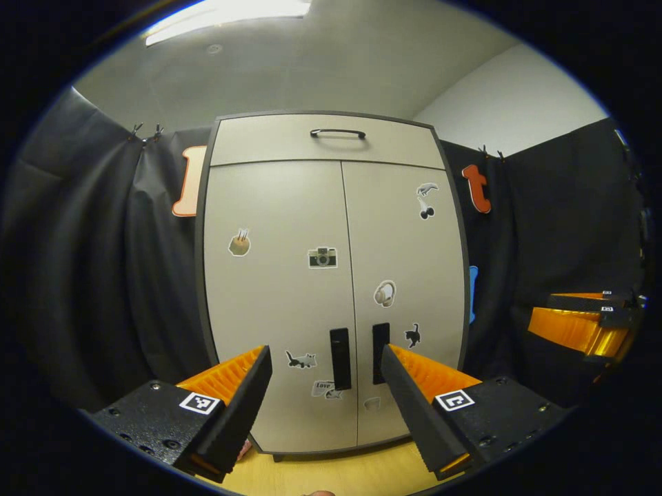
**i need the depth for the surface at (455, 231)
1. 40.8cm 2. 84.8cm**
1. 40.8cm

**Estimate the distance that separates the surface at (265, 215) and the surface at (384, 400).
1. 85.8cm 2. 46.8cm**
2. 46.8cm

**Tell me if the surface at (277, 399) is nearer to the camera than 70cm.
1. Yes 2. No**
1. Yes

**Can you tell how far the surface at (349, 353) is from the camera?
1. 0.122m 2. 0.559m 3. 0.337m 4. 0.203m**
3. 0.337m

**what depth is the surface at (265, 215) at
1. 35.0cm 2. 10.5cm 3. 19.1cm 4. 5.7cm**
1. 35.0cm

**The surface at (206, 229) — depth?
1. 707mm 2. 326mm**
2. 326mm

